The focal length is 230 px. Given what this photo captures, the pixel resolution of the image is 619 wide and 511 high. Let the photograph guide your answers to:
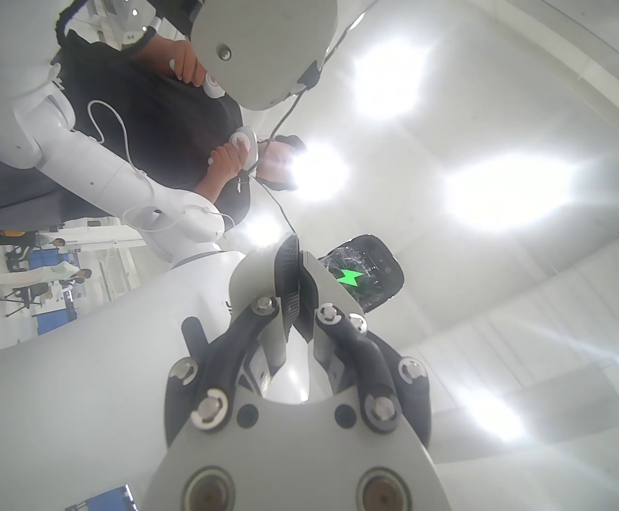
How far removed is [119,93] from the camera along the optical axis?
62.5cm

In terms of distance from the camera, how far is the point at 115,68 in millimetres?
624

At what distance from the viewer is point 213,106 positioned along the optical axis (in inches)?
29.35

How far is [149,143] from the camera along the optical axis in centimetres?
68.8

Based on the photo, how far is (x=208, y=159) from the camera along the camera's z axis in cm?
75.6

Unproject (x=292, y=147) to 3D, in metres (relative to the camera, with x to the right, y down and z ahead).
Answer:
(-0.033, -0.455, 0.975)

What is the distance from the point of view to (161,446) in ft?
0.710

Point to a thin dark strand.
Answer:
(284, 214)

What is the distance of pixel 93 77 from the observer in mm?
605

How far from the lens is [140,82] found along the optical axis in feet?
2.108
